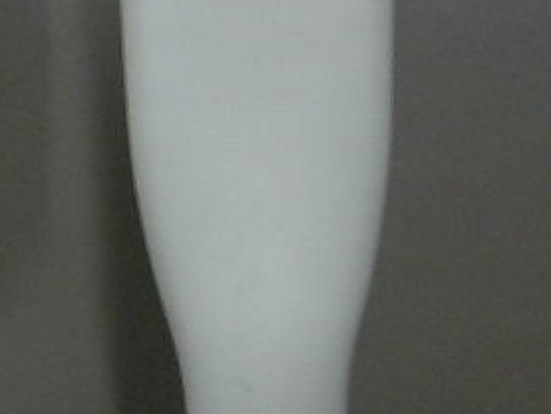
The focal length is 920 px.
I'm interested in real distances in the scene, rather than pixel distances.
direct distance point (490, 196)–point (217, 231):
21.2cm
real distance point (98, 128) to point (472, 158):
12.3cm
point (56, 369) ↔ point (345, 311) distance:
22.6cm
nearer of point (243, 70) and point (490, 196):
point (243, 70)
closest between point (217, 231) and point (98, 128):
point (217, 231)
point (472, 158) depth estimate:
31.0cm
